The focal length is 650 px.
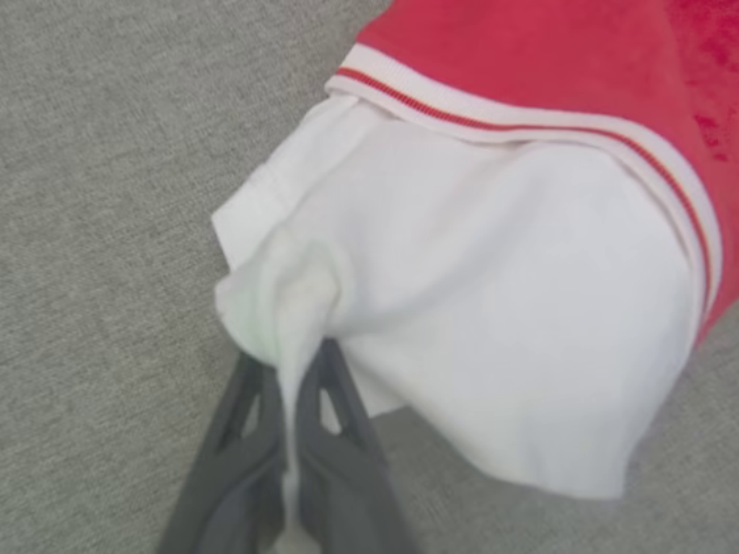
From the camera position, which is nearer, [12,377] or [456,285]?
[456,285]

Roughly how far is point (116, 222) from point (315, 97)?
69 millimetres

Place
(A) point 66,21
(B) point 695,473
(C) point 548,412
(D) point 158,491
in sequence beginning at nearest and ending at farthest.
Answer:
(C) point 548,412 → (D) point 158,491 → (B) point 695,473 → (A) point 66,21

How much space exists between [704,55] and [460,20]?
0.267 feet

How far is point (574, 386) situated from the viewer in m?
0.13

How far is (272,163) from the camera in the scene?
17.4cm

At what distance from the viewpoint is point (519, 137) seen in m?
0.16

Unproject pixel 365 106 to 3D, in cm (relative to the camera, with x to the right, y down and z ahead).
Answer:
(-0.2, -4.6, 17.7)

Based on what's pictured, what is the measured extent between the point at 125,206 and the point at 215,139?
3.2 centimetres

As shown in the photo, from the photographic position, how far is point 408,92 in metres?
0.17

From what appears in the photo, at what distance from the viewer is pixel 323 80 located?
19.8 centimetres

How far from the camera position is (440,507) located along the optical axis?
15.8 centimetres

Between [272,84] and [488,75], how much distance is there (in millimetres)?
64

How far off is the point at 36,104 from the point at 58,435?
98 mm

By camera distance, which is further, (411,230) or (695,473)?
(695,473)

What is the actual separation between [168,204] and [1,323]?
53 millimetres

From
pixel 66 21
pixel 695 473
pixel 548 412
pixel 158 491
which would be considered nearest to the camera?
pixel 548 412

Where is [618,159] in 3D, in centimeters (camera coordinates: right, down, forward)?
(5.6, -2.6, 15.2)

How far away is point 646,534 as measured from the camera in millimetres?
165

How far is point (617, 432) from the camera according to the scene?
0.13 metres

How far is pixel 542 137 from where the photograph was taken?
158 millimetres

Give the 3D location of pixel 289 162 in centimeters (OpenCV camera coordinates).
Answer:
(-2.2, -3.0, 17.3)

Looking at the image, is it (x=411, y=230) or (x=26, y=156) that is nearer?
(x=411, y=230)
